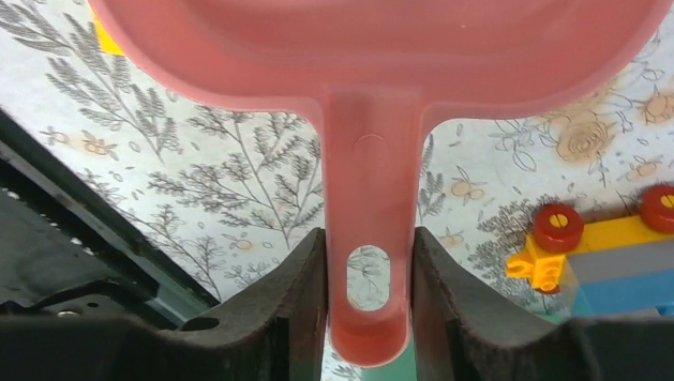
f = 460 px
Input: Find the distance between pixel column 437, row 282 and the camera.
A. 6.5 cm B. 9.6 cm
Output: B
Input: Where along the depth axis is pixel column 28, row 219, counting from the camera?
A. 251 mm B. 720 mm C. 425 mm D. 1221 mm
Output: A
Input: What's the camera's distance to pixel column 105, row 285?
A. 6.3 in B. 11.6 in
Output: B
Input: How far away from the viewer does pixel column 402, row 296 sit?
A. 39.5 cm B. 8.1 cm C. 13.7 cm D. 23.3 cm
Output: C
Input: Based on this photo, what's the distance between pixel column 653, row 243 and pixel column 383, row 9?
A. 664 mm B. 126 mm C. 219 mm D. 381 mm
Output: C
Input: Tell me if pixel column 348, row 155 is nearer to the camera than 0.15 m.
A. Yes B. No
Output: A
